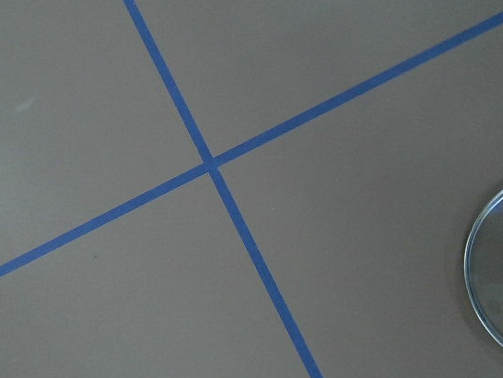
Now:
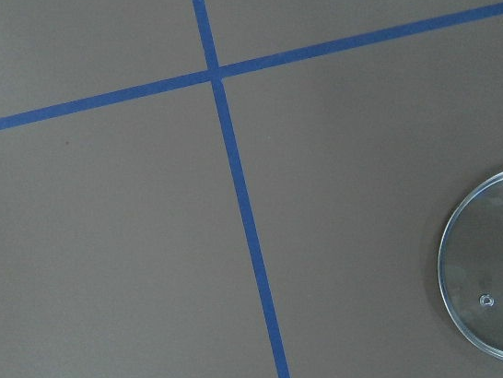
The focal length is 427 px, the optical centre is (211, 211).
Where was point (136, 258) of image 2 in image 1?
[179, 348]
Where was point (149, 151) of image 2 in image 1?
[168, 247]
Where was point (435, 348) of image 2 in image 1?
[492, 374]
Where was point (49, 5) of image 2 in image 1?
[57, 144]
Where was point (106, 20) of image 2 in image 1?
[107, 144]
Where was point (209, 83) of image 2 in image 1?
[207, 174]
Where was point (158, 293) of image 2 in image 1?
[206, 377]
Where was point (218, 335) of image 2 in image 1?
out of view
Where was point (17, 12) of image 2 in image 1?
[32, 157]
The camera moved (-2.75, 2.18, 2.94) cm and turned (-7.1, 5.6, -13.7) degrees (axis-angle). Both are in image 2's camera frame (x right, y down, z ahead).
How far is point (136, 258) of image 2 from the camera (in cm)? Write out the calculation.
Same point in image 1: (179, 348)
Lens distortion: small
Corrected for the turn = (179, 348) rotated by (7.1, -5.6, 13.7) degrees = (113, 278)
Parallax in x = 113 - 136 = -23 px
Pixels from centre = 113 - 211 = -98 px
Depth = (focal length * move right - pixels from centre * move ahead) / parallax = (427 * (-2.75) - (-98) * 2.94) / (-23) = (-1174.25 - (-288.12)) / (-23) = -886.13 / (-23) = 38.5 cm
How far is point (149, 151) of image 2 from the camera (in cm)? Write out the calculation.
Same point in image 1: (168, 247)
Lens distortion: small
Corrected for the turn = (168, 247) rotated by (7.1, -5.6, 13.7) degrees = (125, 178)
Parallax in y = 178 - 151 = 27 px
Pixels from centre = 178 - 211 = -33 px
Depth = (focal length * move down - pixels from centre * move ahead) / parallax = (427 * 2.18 - (-33) * 2.94) / 27 = (930.86 - (-97.02)) / 27 = 1027.88 / 27 = 38.1 cm
